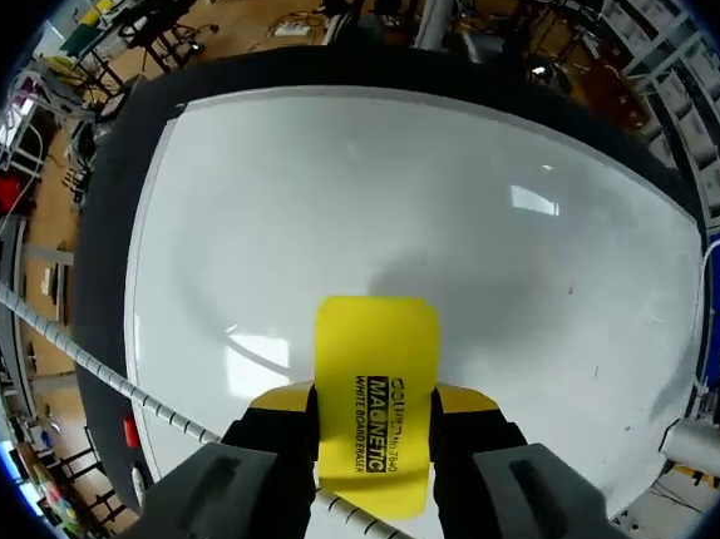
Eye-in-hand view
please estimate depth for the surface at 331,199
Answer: 18.3 centimeters
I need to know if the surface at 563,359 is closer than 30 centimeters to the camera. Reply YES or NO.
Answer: YES
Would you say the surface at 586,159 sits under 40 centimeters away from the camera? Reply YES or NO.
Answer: YES
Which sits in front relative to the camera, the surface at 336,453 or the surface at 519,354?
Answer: the surface at 336,453
